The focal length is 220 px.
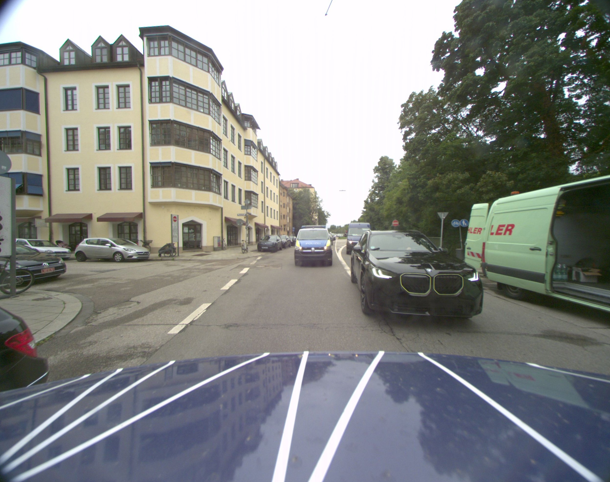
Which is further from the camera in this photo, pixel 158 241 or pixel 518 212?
pixel 158 241

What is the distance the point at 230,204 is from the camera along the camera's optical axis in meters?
23.4

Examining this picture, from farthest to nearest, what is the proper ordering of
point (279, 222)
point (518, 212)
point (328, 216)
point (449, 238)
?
point (328, 216)
point (279, 222)
point (449, 238)
point (518, 212)

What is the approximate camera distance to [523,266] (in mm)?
4865

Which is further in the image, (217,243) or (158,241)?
(217,243)

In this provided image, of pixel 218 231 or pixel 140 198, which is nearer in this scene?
pixel 140 198

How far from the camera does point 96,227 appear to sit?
1798 centimetres

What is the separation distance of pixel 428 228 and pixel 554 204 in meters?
25.7

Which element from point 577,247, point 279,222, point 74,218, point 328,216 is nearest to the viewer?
point 577,247

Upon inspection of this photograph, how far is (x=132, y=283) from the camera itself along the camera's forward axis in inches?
320

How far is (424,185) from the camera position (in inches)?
716

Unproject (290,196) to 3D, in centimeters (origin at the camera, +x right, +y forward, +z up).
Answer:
(-412, 6443, 1280)

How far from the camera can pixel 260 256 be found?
715 inches

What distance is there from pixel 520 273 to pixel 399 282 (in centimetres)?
344

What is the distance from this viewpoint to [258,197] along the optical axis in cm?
3079

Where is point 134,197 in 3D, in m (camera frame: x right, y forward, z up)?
(-13.29, 17.60, 3.40)

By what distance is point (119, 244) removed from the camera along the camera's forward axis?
1468 cm

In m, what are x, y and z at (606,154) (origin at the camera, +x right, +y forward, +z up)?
(17.32, 12.59, 4.98)

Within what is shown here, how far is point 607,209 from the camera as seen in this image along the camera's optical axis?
14.5ft

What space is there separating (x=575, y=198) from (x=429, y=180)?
15833 millimetres

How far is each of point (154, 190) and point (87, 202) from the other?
6.07 metres

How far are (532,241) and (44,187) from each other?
2960 cm

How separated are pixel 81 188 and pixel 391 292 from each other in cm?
2444
